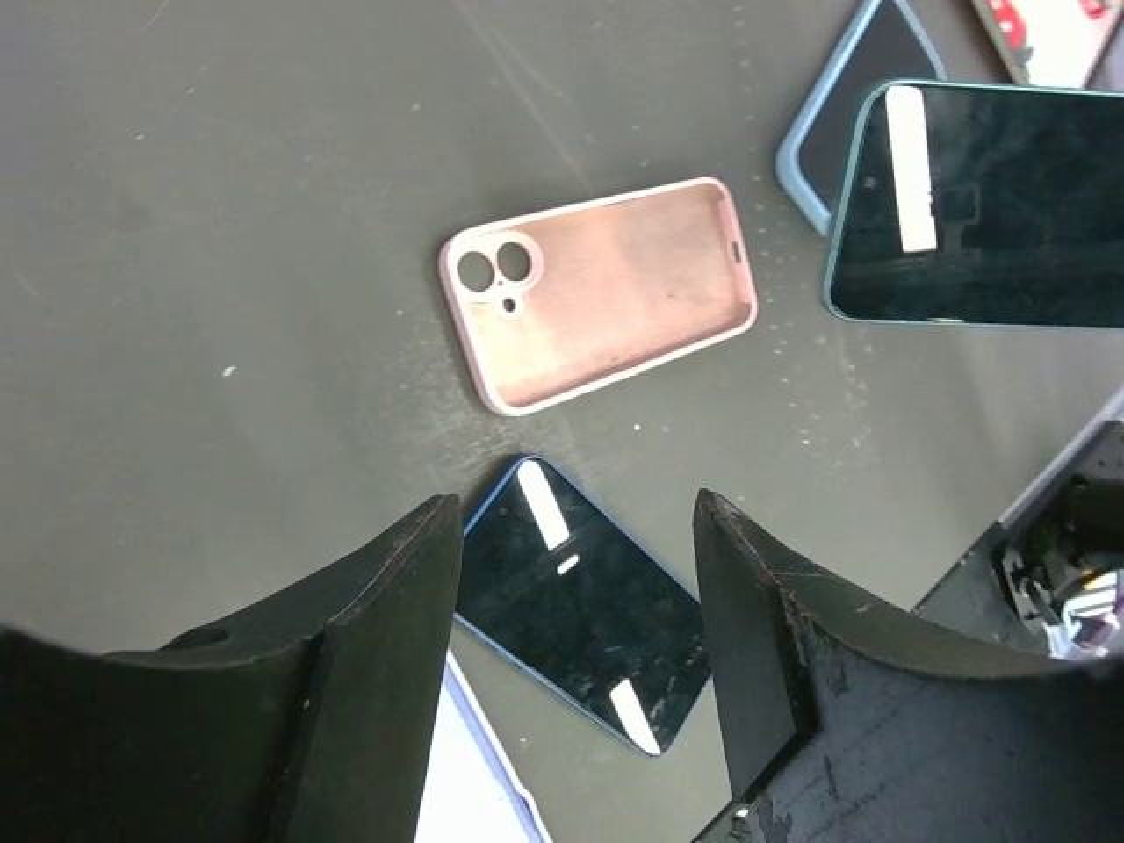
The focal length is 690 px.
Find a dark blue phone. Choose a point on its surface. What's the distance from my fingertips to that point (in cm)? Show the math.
Where the fingertips would meet: at (575, 511), depth ≈ 14.9 cm
Dark blue phone: at (580, 606), depth ≈ 28.7 cm
Forward = object depth − fingertip depth = 28.7 − 14.9 = 13.8 cm
Right of the fingertips ≈ 0.3 cm
Down from the fingertips ≈ 5.8 cm
Distance = √(forward² + right² + down²) = √(13.8² + 0.3² + 5.8²) = 15.0 cm
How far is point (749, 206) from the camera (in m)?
0.35
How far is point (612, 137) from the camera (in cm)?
30.9
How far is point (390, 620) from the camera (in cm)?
9.4
